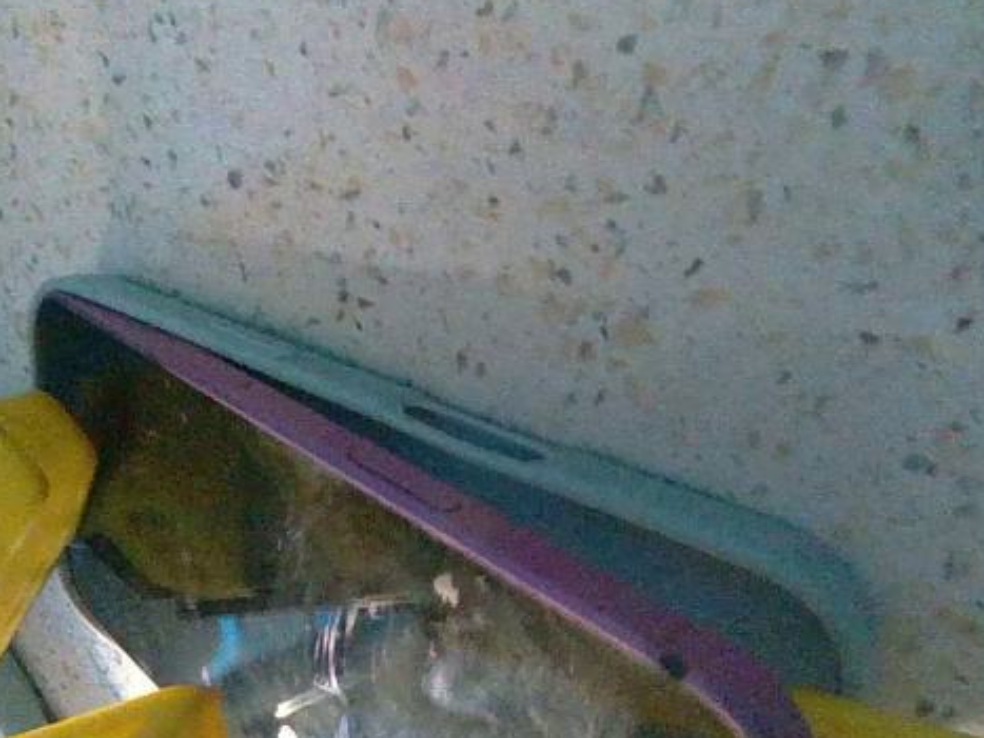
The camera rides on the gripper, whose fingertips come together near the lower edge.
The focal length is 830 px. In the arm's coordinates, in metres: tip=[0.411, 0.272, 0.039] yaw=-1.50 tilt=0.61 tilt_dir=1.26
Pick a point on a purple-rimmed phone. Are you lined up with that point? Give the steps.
Purple-rimmed phone: pixel (485, 646)
Spot straight below the gripper: (505, 703)
Error right in the image: about -0.003 m
Error up in the image: about 0.006 m
Image right, in the arm's axes = (cos(yaw), sin(yaw)) = (cos(-1.50), sin(-1.50)) = (0.071, -0.997)
Image up, in the arm's axes = (-sin(yaw), cos(yaw)) = (0.997, 0.071)
Move = error right * image right + error up * image up = -0.003 * (0.071, -0.997) + 0.006 * (0.997, 0.071) = (0.006, 0.003) m
Goal = tip + move = (0.411, 0.272) + (0.006, 0.003) = (0.417, 0.275) m
Distance to move = sqrt(0.006^2 + 0.003^2) = 0.007 m
Lined up (within 0.02 m)? 0.007 < 0.02, so yes
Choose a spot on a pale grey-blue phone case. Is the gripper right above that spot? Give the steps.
Pale grey-blue phone case: pixel (654, 519)
Spot straight below the gripper: (505, 703)
Error right in the image: about 0.013 m
Error up in the image: about 0.021 m
Image right, in the arm's axes = (cos(yaw), sin(yaw)) = (cos(-1.50), sin(-1.50)) = (0.071, -0.997)
Image up, in the arm's axes = (-sin(yaw), cos(yaw)) = (0.997, 0.071)
Move = error right * image right + error up * image up = 0.013 * (0.071, -0.997) + 0.021 * (0.997, 0.071) = (0.022, -0.011) m
Goal = tip + move = (0.411, 0.272) + (0.022, -0.011) = (0.433, 0.261) m
Distance to move = sqrt(0.022^2 + (-0.011)^2) = 0.025 m
Lined up (within 0.02 m)? 0.025 >= 0.02, so no
